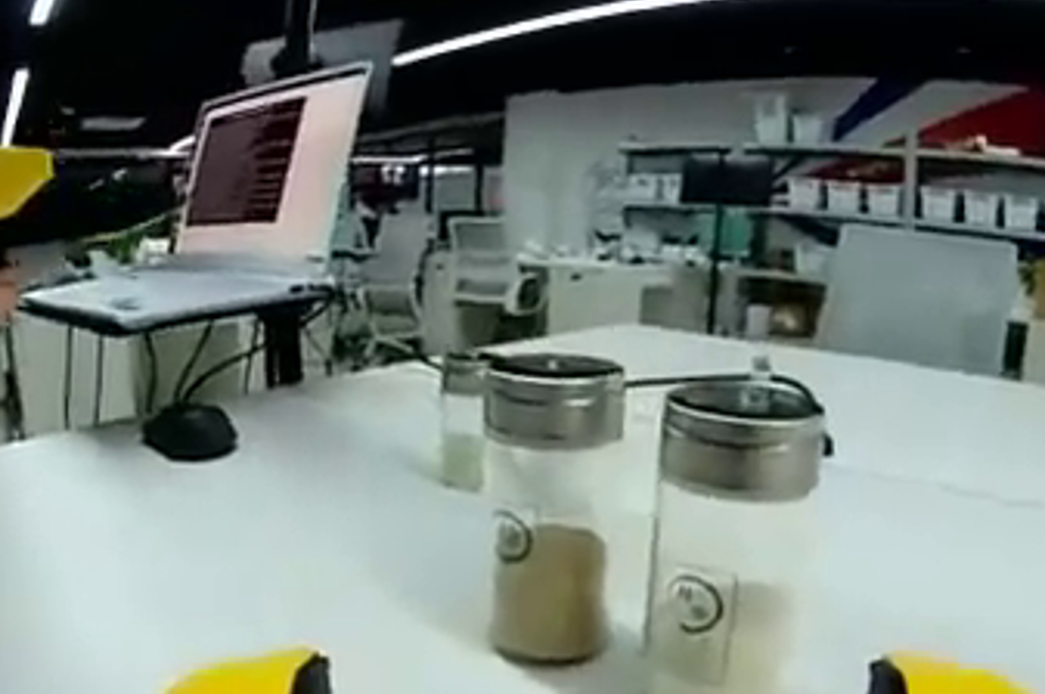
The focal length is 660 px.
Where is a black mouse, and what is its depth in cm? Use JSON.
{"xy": [190, 432], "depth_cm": 44.3}
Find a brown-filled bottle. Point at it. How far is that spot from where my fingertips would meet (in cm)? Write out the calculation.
Where the fingertips would meet: at (658, 635), depth ~ 12.8 cm
Brown-filled bottle: at (550, 509), depth ~ 23.9 cm
Ahead = object depth - fingertip depth = 23.9 - 12.8 = 11.1 cm
Right of the fingertips ~ -3.1 cm
Down from the fingertips ~ -0.3 cm
Distance = sqrt(ahead**2 + right**2 + down**2) = sqrt(11.1**2 + (-3.1)**2 + (-0.3)**2) = 11.5 cm
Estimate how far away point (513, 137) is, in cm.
597.5
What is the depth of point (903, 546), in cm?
36.9
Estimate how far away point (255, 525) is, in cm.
35.2
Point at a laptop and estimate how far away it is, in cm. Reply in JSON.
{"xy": [240, 202], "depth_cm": 68.9}
